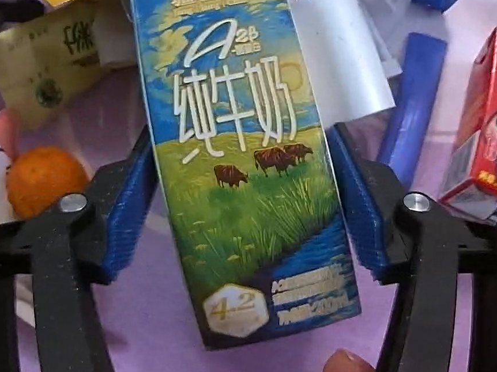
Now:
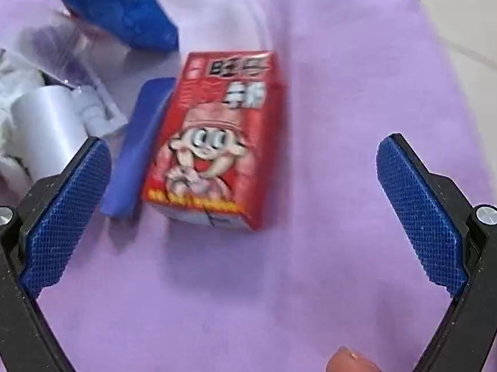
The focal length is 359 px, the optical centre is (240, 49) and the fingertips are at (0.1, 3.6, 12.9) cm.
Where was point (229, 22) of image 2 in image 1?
[496, 9]
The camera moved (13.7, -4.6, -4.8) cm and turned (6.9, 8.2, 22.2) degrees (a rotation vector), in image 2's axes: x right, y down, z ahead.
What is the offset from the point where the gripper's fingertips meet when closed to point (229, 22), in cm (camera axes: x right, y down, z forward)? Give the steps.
In image 1: (496, 9)
Lens distortion: too large to triangulate
Estimated depth: about 28.0 cm
Right of the camera = (x - centre x) * depth / focal length = (229 - 240) * 28.0 / 359 = -0.9 cm
Down from the camera = (y - centre y) * depth / focal length = (22 - 49) * 28.0 / 359 = -2.1 cm
Offset = (right, down, depth) - fingertips = (-0.9, -2.1, 28.0) - (0.1, 3.6, 12.9) = (-1.0, -5.7, 15.1) cm
If I closed now, would that point be between the fingertips? no
